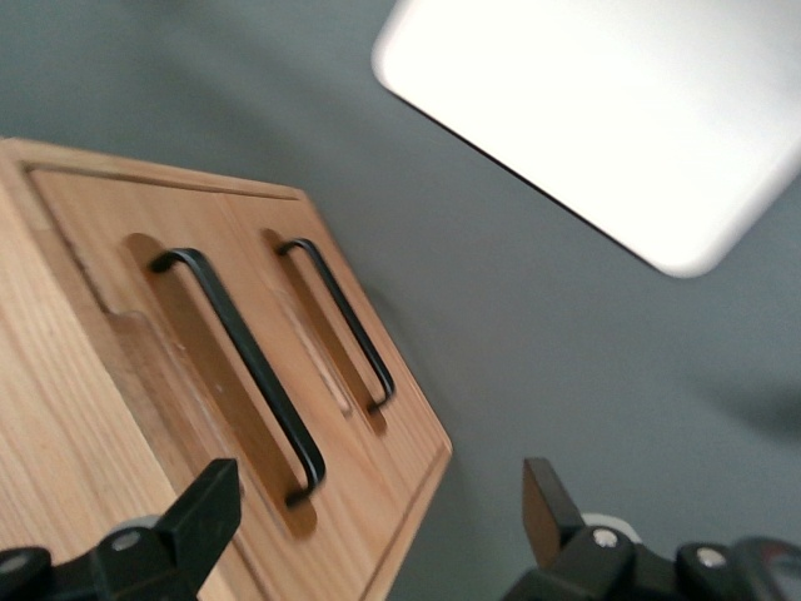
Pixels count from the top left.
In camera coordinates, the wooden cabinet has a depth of 310 mm.
